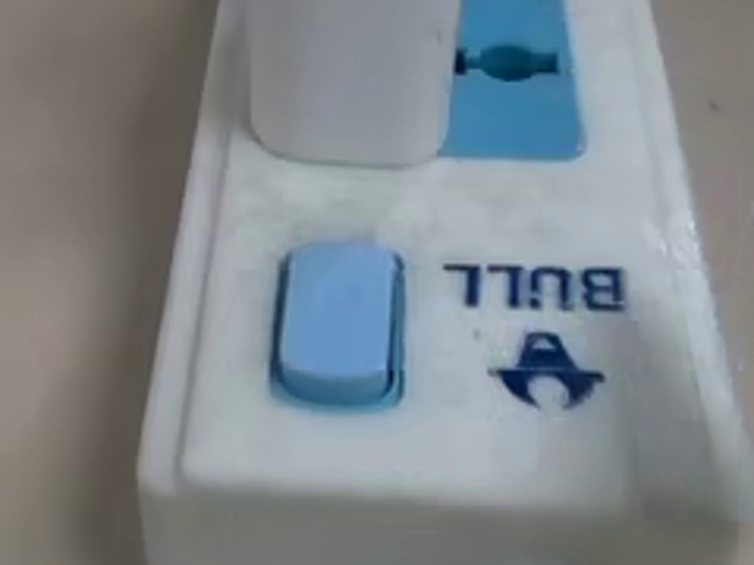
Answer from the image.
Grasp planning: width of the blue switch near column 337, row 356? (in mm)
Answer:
roughly 12 mm
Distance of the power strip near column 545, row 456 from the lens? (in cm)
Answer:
11.4 cm, roughly.
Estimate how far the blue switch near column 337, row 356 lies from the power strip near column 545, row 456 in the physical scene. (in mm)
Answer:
About 21 mm, straight-line.
